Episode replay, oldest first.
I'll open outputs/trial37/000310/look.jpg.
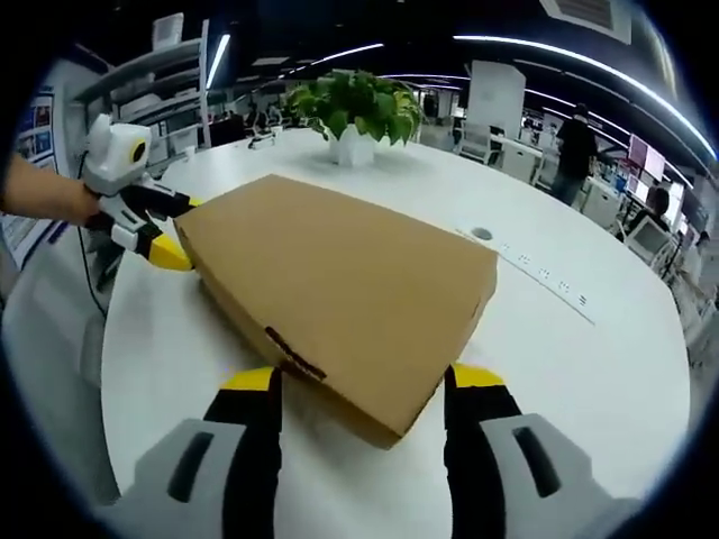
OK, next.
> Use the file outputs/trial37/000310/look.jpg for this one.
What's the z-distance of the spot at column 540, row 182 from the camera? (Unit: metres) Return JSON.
{"estimate_m": 2.073}
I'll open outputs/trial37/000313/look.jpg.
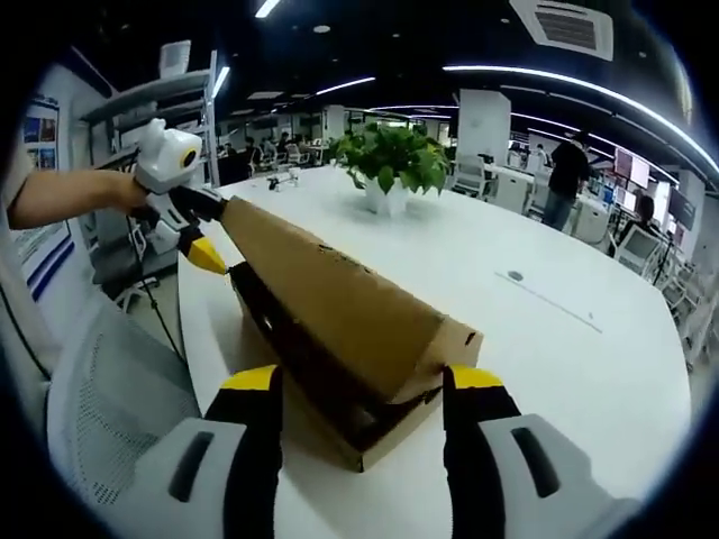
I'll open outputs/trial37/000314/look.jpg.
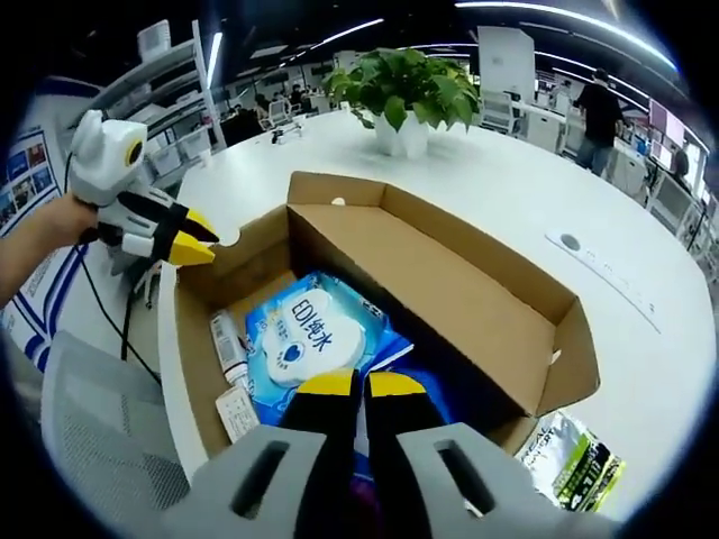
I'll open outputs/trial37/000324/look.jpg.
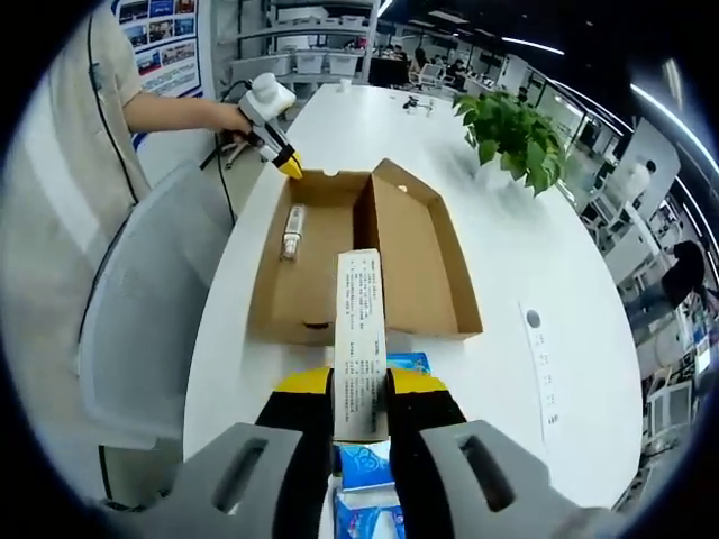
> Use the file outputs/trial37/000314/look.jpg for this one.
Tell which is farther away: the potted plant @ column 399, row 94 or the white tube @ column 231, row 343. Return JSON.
{"estimate": "potted plant"}
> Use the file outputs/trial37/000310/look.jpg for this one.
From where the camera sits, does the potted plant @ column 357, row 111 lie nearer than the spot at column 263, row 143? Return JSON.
{"estimate": true}
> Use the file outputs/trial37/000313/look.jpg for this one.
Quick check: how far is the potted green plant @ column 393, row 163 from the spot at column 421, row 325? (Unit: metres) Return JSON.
{"estimate_m": 0.626}
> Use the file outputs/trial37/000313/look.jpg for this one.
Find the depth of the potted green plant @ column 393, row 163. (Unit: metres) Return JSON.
{"estimate_m": 0.618}
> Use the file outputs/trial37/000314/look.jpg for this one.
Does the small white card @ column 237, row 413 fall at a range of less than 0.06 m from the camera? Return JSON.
{"estimate": false}
